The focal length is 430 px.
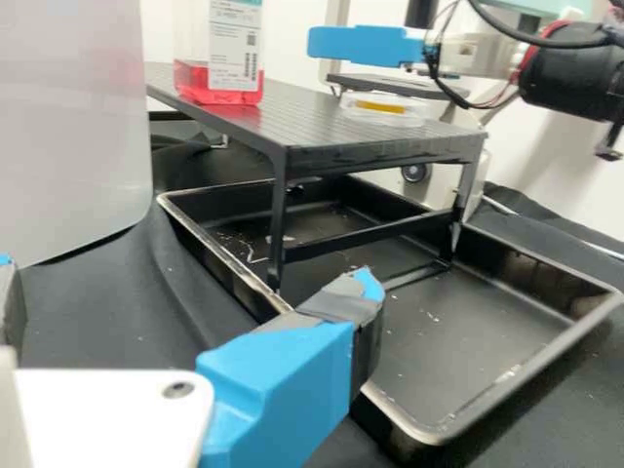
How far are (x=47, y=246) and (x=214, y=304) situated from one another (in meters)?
0.168

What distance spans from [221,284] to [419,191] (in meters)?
0.367

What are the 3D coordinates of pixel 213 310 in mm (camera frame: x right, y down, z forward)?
(-82, 63, 368)

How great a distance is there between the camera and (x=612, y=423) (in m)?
0.304

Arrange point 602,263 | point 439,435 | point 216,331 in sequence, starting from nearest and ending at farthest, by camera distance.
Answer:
1. point 439,435
2. point 216,331
3. point 602,263

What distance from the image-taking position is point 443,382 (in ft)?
1.054

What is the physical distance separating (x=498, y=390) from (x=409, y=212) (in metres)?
0.324

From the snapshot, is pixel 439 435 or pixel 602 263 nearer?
pixel 439 435

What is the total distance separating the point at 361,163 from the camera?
1.130 feet

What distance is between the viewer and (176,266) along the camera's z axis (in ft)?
1.293

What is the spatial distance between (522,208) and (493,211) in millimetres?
63

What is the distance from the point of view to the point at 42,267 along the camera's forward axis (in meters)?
0.401

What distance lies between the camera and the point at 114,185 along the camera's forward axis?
45.2 centimetres

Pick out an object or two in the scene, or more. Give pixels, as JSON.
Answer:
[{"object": "clear petri dish", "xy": [387, 106]}]

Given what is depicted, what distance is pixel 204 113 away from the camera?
402mm

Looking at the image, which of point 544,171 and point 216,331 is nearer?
point 216,331

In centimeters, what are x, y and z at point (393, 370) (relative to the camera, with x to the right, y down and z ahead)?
(6.2, 10.1, 32.6)

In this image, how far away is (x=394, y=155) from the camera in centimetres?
36.5
